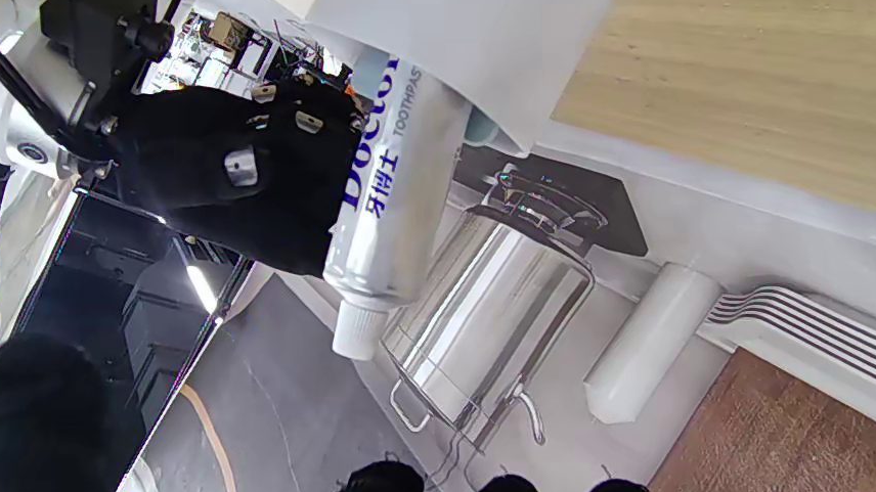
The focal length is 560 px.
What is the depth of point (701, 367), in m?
0.50
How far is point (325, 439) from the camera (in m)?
0.80
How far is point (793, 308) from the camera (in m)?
0.45
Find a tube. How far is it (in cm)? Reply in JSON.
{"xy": [400, 174], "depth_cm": 18.1}
